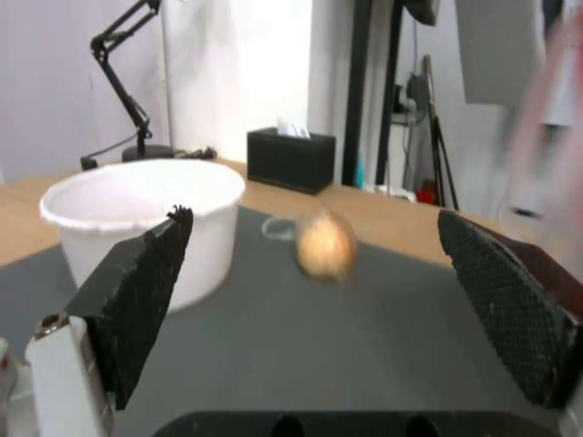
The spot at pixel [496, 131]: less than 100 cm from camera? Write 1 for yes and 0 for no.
0
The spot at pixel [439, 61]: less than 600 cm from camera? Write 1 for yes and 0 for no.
1
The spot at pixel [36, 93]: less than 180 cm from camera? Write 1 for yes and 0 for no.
1
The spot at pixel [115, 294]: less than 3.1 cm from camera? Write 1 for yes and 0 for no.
0
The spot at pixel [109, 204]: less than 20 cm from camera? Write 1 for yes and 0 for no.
0
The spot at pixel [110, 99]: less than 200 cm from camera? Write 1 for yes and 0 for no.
1
